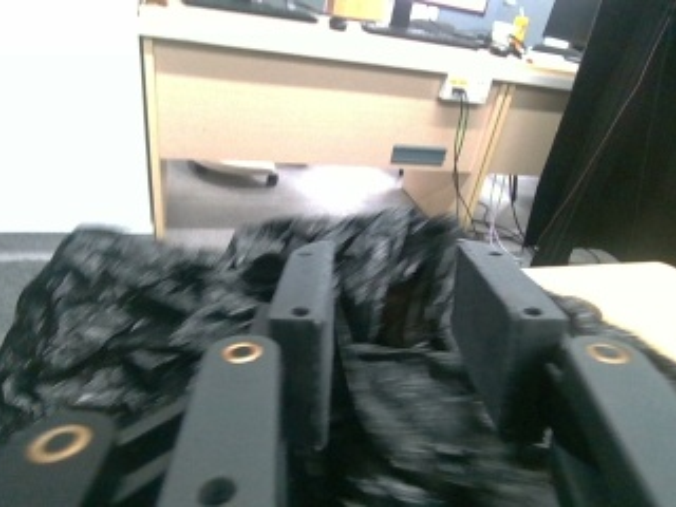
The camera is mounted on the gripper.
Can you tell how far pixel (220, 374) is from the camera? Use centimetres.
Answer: Approx. 6.5 centimetres
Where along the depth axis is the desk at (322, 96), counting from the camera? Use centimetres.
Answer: Approx. 142.3 centimetres
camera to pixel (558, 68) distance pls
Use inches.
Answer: Approx. 61.7 inches
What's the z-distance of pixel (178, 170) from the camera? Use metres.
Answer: Approx. 2.069 metres
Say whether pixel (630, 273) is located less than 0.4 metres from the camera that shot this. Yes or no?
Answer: No
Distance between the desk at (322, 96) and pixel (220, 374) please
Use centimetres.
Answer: Approx. 144.9 centimetres
